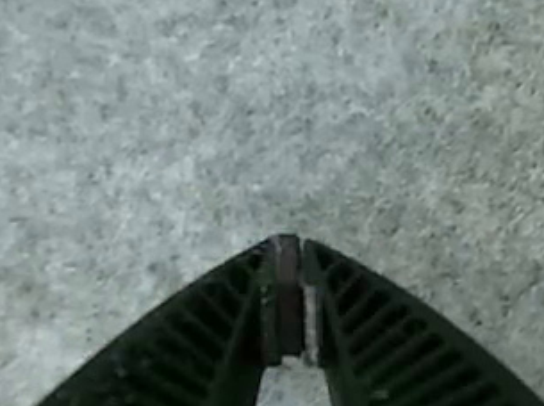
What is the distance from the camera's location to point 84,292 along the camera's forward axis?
0.134 metres

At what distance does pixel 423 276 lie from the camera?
0.138 metres

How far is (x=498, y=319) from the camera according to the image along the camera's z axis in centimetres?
14.1

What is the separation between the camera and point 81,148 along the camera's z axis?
0.417 feet

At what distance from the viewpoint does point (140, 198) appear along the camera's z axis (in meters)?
0.130

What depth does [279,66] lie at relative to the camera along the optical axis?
0.126 meters

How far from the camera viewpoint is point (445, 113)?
0.427 feet

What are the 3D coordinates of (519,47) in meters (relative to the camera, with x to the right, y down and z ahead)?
(0.040, -0.025, 0.129)

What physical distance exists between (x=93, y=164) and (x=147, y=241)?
0.048ft

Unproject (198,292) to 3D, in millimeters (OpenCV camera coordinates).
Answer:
(-10, 12, 113)

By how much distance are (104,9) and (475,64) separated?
2.32 inches

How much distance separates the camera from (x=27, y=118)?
0.126 meters

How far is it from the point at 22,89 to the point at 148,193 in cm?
2.5

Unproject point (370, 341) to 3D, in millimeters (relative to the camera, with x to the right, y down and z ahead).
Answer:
(12, 17, 102)

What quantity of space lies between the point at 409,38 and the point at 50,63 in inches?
2.18

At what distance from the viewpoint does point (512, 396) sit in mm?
87

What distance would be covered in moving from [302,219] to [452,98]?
1.24 inches

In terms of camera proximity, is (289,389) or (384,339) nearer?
(384,339)

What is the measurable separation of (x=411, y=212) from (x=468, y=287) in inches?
0.67
